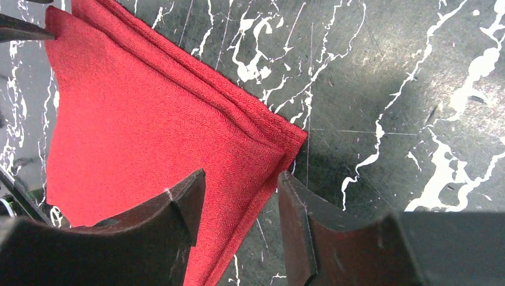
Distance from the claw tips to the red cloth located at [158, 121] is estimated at 0.100 meters.
